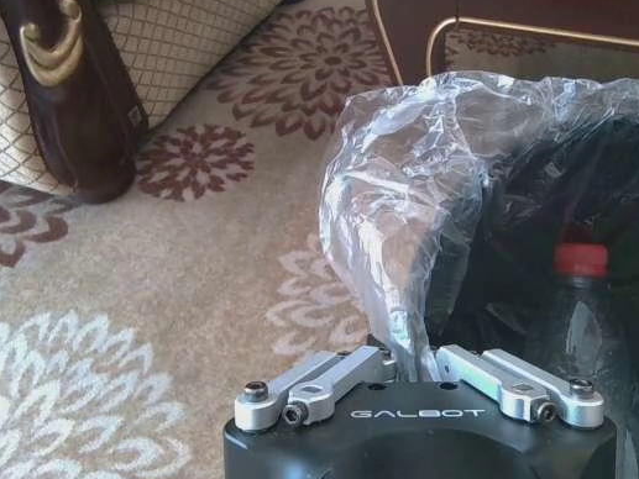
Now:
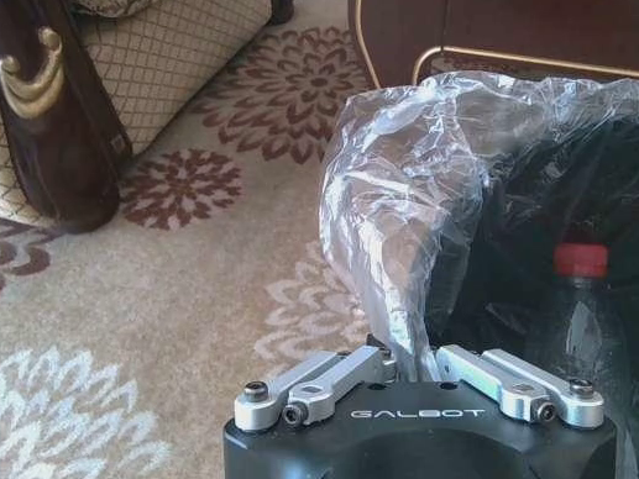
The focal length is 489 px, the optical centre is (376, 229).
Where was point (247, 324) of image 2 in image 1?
[260, 292]
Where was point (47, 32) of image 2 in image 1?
[67, 1]
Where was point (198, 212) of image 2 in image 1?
[212, 185]
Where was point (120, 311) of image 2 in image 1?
[136, 278]
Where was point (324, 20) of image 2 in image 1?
[338, 0]
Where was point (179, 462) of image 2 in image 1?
[193, 421]
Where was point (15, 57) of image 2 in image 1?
[36, 24]
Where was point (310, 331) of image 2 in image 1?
[321, 301]
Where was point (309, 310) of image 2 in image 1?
[321, 281]
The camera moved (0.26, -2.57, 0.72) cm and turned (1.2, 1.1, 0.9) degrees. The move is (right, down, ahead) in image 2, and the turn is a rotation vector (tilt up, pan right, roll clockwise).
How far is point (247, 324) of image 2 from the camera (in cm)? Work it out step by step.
Match in image 1: (260, 292)
Lens distortion: small
Without the rotation = (260, 292) rotated by (-1.2, -1.1, -0.9) degrees = (251, 305)
Disparity in y = 305 - 324 = -19 px
Pixels from centre = 305 - 229 = 76 px
Depth = (focal length × move down - pixels from centre × move ahead) / disparity = (489 × (-2.57) - 76 × 0.72) / (-19) = (-1256.73 - 54.72) / (-19) = -1311.45 / (-19) = 69.0 cm
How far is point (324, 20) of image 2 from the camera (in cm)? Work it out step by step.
Match in image 1: (338, 0)
Lens distortion: small
Without the rotation = (338, 0) rotated by (-1.2, -1.1, -0.9) degrees = (325, 13)
Disparity in y = 13 - 20 = -7 px, too small to triangulate
Estimated depth ≈ 137.5 cm
